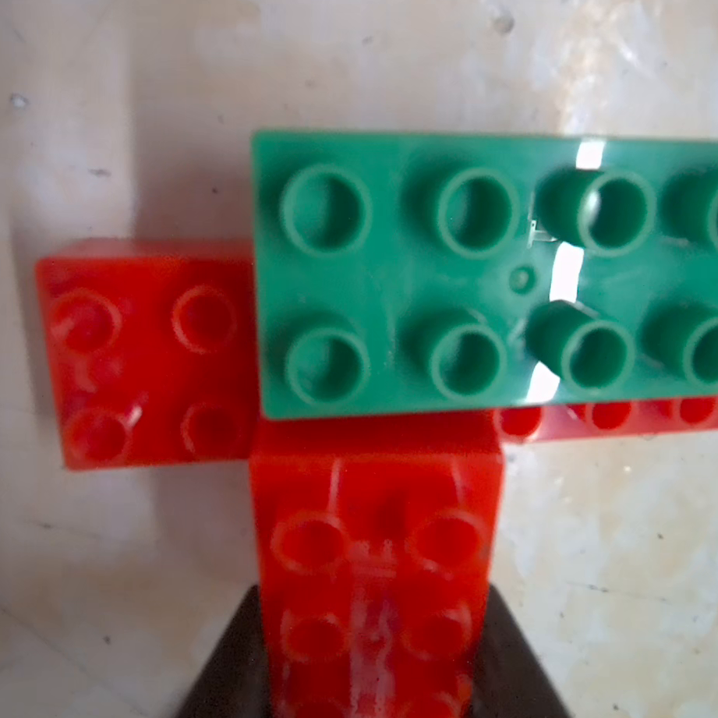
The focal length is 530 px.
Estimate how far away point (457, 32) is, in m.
0.09
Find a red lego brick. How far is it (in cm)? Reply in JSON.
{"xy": [379, 492], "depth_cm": 6.7}
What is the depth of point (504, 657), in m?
0.07
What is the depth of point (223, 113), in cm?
8.6
